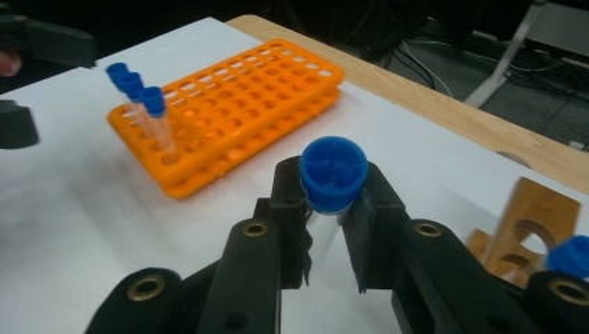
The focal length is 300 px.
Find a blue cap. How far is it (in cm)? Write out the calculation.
Position in the image: (334, 163)
Edge pixels: (334, 137), (334, 213)
Size in the image = 213 - 137 = 76 px
Actual size ≈ 2.2 cm
Depth = focal length · actual size / size in the image = 300 · 2.2 / 76 = 8.7 cm
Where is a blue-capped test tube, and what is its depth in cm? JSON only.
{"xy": [152, 95], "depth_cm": 22.2}
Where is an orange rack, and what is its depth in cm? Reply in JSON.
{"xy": [246, 100], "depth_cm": 32.1}
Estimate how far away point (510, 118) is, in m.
1.34
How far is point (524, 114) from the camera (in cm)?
136.1
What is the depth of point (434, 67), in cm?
164.6
